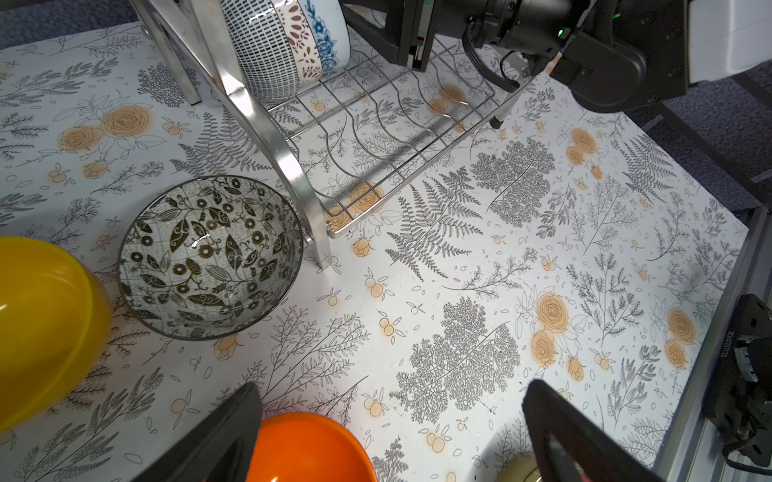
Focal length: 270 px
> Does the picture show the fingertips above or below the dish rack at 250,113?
below
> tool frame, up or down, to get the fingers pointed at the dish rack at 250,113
up
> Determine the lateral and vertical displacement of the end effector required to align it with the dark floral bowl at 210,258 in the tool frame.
left: 15.8 cm, then down: 3.3 cm
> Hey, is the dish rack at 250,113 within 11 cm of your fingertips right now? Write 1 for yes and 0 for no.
0
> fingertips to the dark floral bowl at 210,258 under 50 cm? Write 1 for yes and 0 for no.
1
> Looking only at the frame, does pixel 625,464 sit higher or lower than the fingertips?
lower
